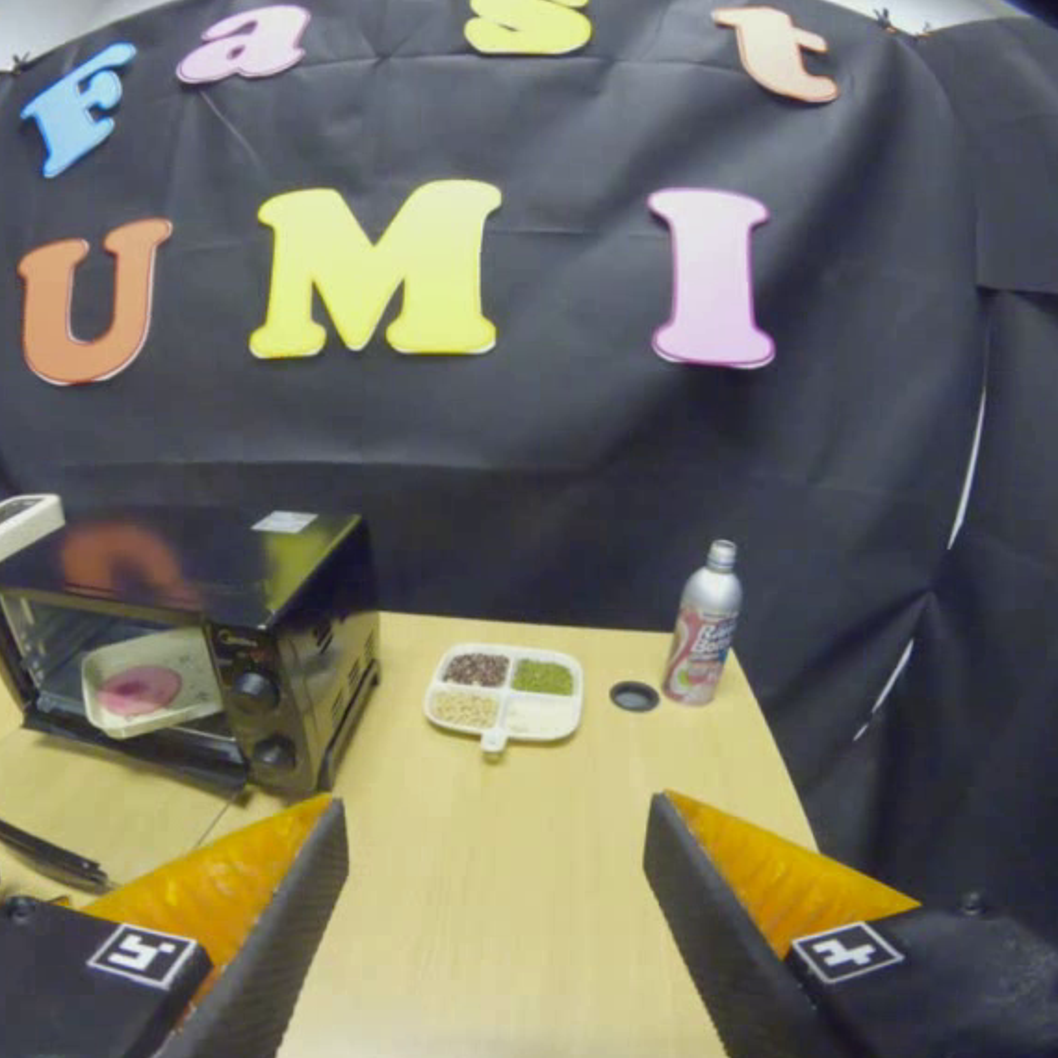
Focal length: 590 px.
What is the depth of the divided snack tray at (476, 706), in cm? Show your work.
True span ~ 15.7 cm
Opposite edges: (427, 690), (580, 710)
Span in the image = sqrt((580 - 427)**2 + (710 - 690)**2) = 154 px
Depth = focal length * true span / span in the image = 590 * 15.7 / 154 = 60.1 cm
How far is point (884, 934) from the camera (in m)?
0.062
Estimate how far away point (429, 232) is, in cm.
64.8
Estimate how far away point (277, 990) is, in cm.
7.8
